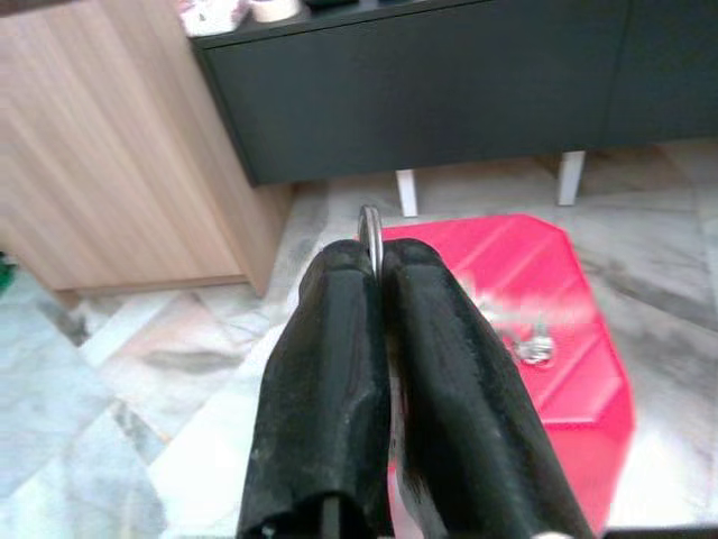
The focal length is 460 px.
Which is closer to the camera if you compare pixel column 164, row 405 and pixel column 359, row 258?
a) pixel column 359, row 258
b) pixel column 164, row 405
a
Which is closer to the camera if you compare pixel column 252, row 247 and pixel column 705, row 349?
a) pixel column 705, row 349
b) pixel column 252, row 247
a
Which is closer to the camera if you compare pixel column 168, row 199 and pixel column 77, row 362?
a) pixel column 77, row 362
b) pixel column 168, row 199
b
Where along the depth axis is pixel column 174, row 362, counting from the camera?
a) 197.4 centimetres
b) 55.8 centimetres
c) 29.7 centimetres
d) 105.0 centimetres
d
